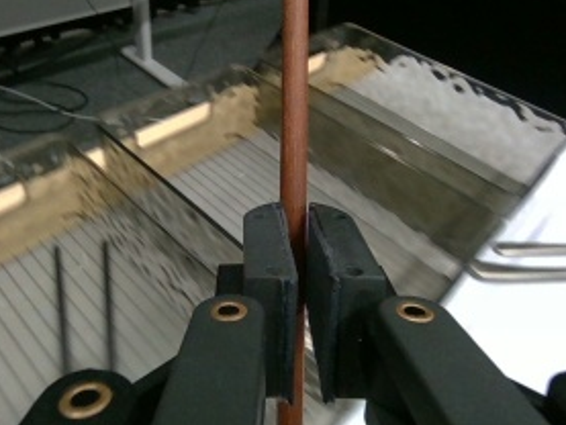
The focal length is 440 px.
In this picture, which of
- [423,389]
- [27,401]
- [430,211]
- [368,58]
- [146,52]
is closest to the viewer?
[423,389]

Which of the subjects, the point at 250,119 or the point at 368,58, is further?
the point at 368,58

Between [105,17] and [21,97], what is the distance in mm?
639

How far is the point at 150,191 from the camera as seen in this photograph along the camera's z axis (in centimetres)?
30.3

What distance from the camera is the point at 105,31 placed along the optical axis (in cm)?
196.1

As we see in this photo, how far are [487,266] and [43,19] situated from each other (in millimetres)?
1654

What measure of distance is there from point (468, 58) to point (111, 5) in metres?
1.291

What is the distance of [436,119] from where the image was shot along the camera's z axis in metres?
0.498

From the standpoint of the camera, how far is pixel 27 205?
1.014ft

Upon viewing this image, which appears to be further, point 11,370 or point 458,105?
point 458,105

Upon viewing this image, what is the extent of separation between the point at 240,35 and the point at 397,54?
181.4 centimetres

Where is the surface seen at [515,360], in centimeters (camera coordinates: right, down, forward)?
(16.3, 10.4, 32.1)

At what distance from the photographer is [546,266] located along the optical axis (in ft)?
1.285

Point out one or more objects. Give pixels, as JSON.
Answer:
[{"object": "brown chopstick", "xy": [293, 90]}]

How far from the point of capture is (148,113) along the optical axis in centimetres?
35.7

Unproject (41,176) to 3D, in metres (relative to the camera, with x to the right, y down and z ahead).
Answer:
(-0.174, -0.026, 0.307)

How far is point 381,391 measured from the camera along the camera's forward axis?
73mm

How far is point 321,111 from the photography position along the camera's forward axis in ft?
1.282
